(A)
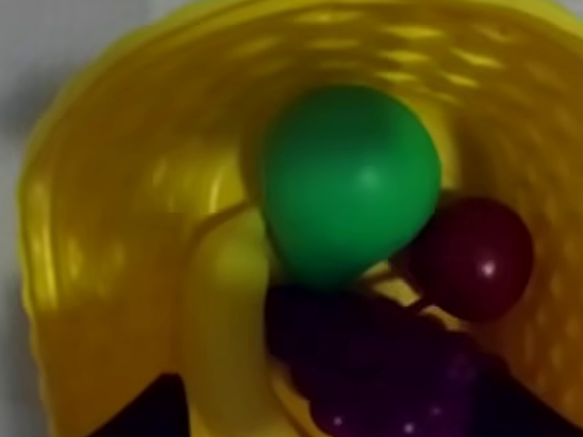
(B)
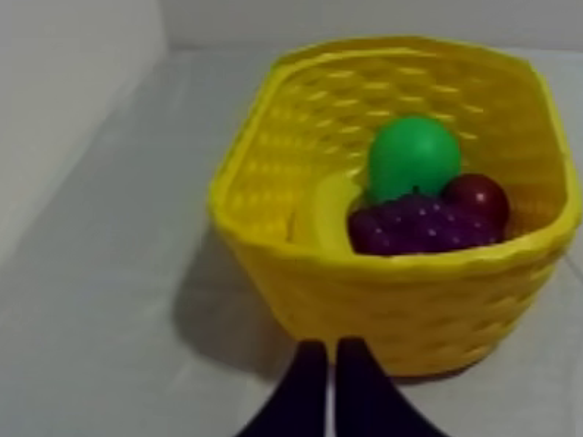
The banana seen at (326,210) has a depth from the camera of 0.410 m.
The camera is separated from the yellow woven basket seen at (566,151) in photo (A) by 0.181 m.
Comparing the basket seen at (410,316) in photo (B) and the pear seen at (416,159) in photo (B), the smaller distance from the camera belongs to the basket.
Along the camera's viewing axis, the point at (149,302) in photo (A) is 0.208 m out.
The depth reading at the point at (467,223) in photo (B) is 0.315 m.
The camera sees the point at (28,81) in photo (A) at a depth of 0.274 m.
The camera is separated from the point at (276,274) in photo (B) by 0.270 m.
